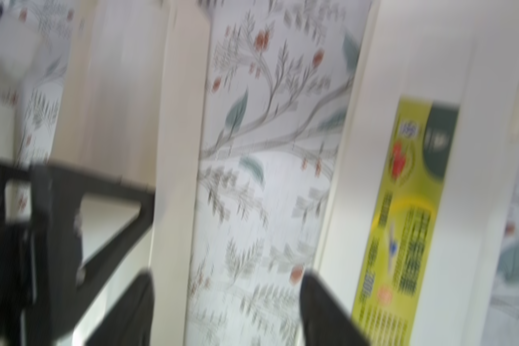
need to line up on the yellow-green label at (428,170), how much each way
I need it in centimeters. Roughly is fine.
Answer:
right: 11 / up: 0
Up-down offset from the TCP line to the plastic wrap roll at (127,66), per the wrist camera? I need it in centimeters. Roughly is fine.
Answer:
up: 4
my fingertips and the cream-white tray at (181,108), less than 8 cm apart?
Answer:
Nope.
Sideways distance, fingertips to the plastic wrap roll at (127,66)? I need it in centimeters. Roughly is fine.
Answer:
left: 7
